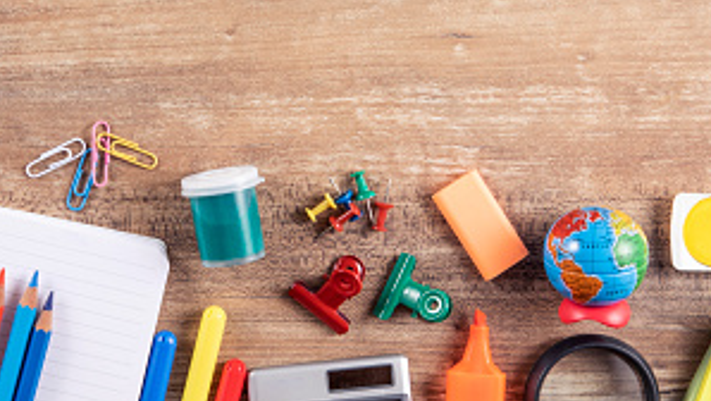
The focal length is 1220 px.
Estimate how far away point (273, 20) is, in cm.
57.0
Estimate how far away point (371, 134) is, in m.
0.572
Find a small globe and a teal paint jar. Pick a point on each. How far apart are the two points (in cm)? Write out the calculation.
Small globe: pixel (595, 256), depth ≈ 53.5 cm
Teal paint jar: pixel (225, 216), depth ≈ 55.2 cm
Offset across the image ≈ 16.3 cm
Depth offset = 55.2 - 53.5 = 1.7 cm
Distance = √(offset across the image² + depth offset²) = √(16.3² + 1.7²) = 16.4 cm
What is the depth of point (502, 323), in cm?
57.7
